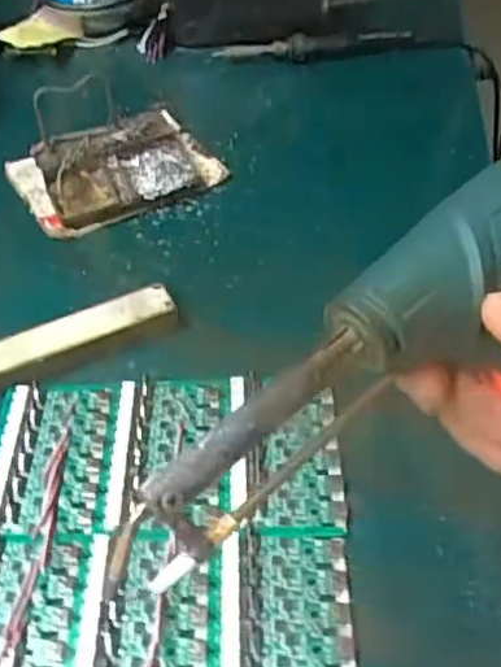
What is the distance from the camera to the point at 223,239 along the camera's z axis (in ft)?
1.76

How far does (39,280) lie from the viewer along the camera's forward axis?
0.52 metres

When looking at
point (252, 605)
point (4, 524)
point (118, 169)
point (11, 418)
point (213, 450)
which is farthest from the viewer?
point (118, 169)

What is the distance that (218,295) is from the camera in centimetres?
50.1

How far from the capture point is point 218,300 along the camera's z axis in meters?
0.50

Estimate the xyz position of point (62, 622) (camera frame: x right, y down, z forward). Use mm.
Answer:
(-86, 132, 332)

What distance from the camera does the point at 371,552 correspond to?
356 millimetres

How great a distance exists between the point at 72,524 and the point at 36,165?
33.3 cm

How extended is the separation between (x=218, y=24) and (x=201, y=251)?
1.010ft

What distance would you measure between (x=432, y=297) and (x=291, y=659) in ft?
0.58

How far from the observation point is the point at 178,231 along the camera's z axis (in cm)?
54.5

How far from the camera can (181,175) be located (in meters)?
0.57

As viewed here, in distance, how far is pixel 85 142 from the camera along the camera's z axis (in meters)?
0.59

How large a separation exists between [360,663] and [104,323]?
9.55 inches

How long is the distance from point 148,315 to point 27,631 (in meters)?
0.20

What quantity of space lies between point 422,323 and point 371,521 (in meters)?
0.16

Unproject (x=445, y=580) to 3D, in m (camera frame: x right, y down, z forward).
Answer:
(0.089, 0.113, 0.345)

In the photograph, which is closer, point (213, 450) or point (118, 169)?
point (213, 450)

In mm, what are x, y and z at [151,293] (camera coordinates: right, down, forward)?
(-63, -25, 468)

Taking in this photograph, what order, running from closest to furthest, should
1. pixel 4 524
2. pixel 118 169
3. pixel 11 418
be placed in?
1. pixel 4 524
2. pixel 11 418
3. pixel 118 169

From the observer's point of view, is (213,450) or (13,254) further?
(13,254)

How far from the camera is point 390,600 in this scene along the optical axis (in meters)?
0.34

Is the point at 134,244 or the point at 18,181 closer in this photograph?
the point at 134,244
